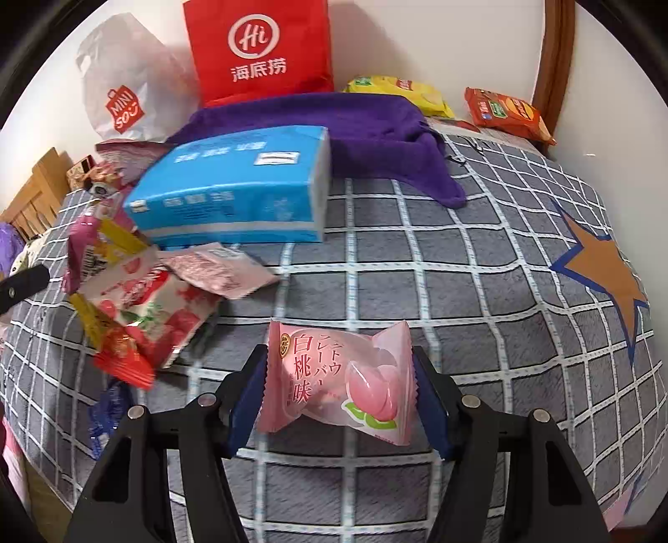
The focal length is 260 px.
Measured from the camera, the small pink peach snack packet @ 338,380 is 9 centimetres away.
Depth-wise, of the purple cloth @ 376,125 and the strawberry packet @ 155,313, the nearer is the strawberry packet.
Pixel 287,83 appears at a camera distance of 31 centimetres.
From the viewpoint of this photo, pixel 439,216 is 19 centimetres away.
Of pixel 470,425 and the blanket @ 459,293, the more remote from the camera is the blanket @ 459,293.
The segment joining the strawberry packet @ 155,313 and the blanket @ 459,293 has a length of 17 centimetres.
In the real scene, the purple cloth @ 376,125 and the blue box @ 238,192 are separated by 24 centimetres, point to point.
Relative to the camera, the blue box @ 238,192 sits at a depth of 14 centimetres.
